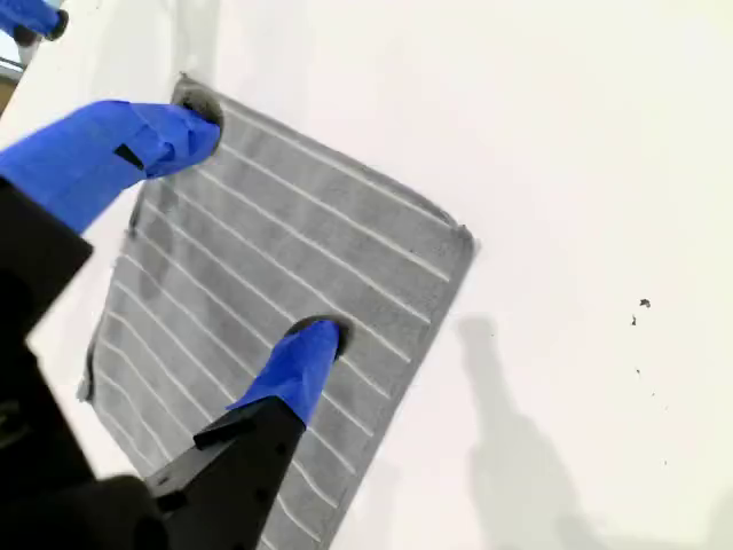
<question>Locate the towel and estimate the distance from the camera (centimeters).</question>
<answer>x=286, y=276, 34 cm</answer>
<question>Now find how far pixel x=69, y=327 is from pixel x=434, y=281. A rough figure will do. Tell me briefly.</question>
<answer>Taking depth into account, pixel x=434, y=281 and pixel x=69, y=327 are 43 cm apart.</answer>
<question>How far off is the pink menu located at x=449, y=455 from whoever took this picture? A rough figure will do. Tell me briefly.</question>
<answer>This image doesn't seem to have a pink menu in it.</answer>
